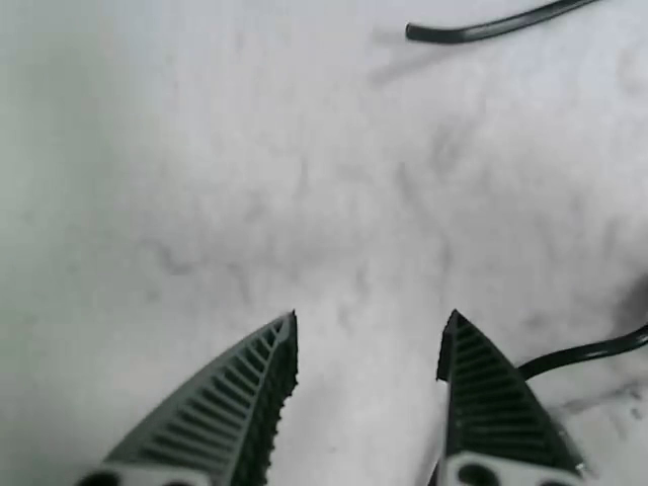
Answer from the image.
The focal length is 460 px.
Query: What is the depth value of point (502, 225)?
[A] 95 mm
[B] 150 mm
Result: B
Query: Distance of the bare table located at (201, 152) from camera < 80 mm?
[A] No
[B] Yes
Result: A
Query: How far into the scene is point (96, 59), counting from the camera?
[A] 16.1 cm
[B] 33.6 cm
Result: A
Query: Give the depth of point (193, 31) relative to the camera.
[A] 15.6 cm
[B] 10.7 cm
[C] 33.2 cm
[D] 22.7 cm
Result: A
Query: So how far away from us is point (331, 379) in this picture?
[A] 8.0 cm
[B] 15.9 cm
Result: B
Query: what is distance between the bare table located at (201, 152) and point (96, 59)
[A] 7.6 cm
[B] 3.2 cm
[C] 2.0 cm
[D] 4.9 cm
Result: D
